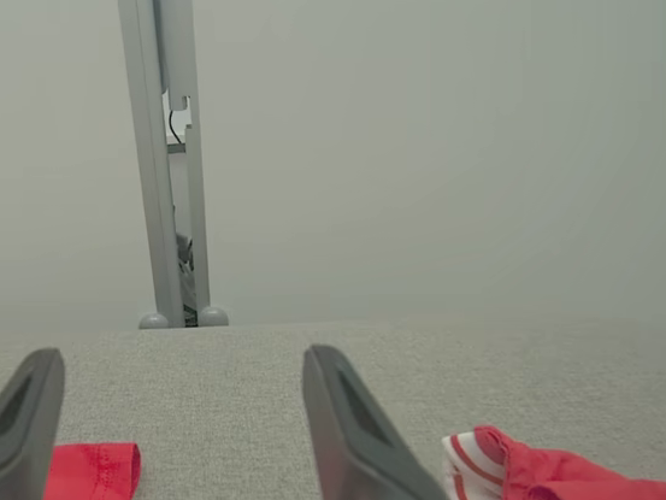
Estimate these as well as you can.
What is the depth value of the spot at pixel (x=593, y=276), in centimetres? 82.6 cm
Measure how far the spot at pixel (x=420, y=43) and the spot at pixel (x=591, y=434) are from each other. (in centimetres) 47.1 cm
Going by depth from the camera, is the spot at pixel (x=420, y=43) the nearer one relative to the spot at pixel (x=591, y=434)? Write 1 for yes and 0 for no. 0
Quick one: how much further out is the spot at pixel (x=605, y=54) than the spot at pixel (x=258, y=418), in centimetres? 41.0 cm
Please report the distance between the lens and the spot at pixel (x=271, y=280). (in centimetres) 75.4 cm
